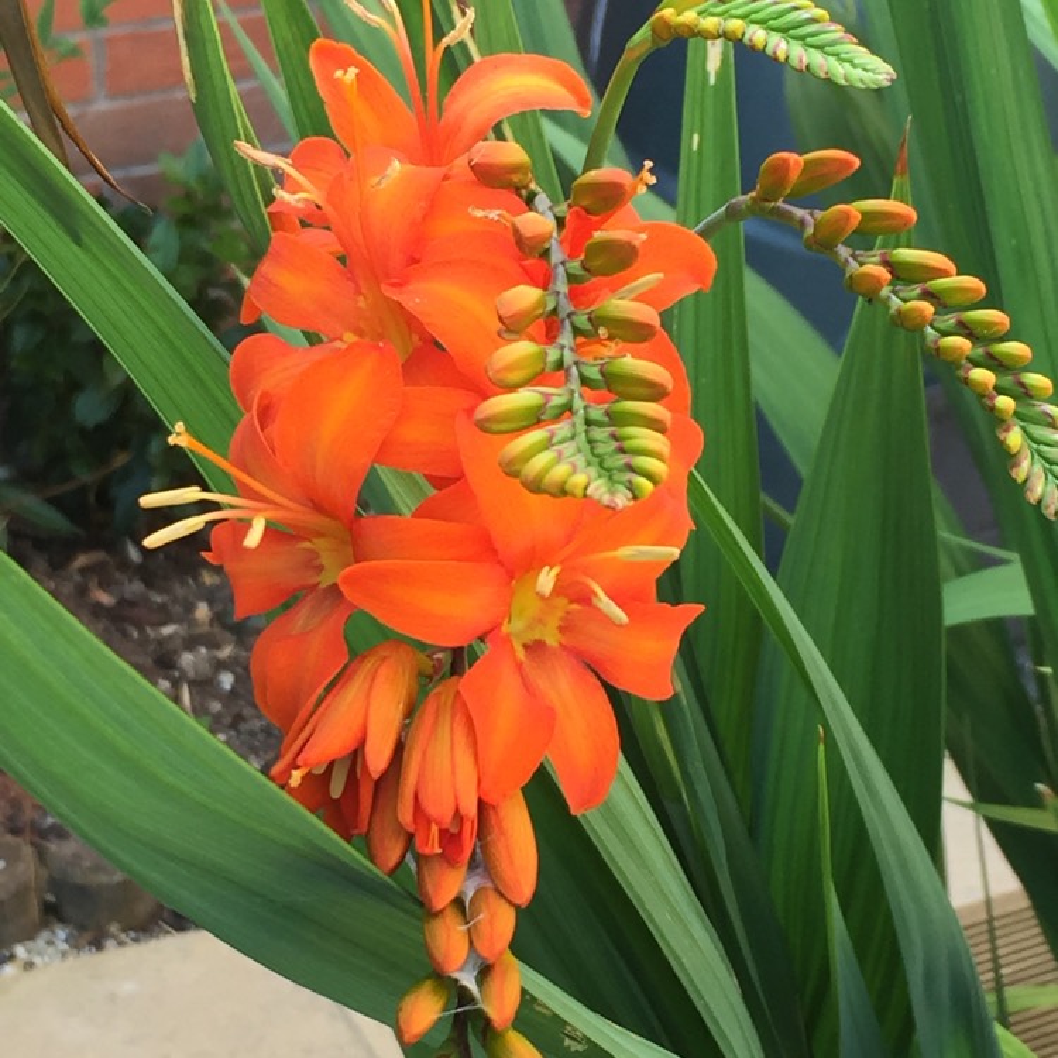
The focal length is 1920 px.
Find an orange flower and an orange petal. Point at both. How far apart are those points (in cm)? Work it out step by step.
Orange flower: at (539, 612), depth ≈ 39.2 cm
Orange petal: at (337, 423), depth ≈ 36.5 cm
Difference across the image ≈ 5.4 cm
Depth difference = 39.2 - 36.5 = 2.7 cm
Distance = √(difference across the image² + depth difference²) = √(5.4² + 2.7²) = 6.0 cm
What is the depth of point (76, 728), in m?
0.384
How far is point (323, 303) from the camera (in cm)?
40.0
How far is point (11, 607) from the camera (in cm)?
37.4
